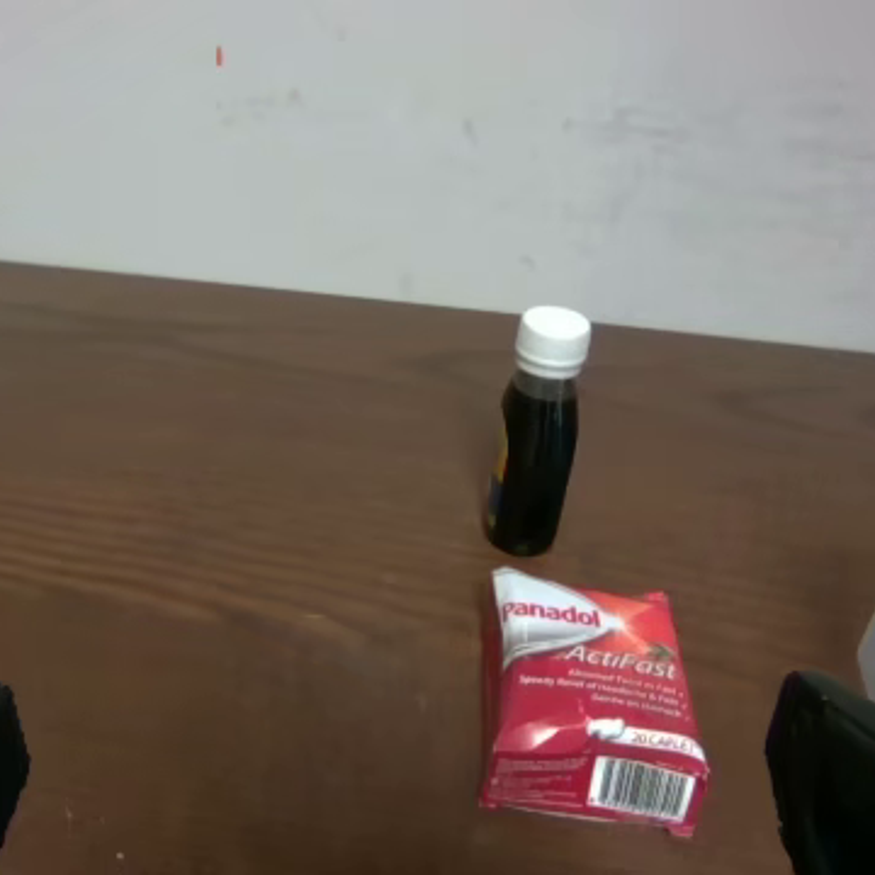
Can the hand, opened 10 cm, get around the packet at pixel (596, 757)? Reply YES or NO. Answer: YES
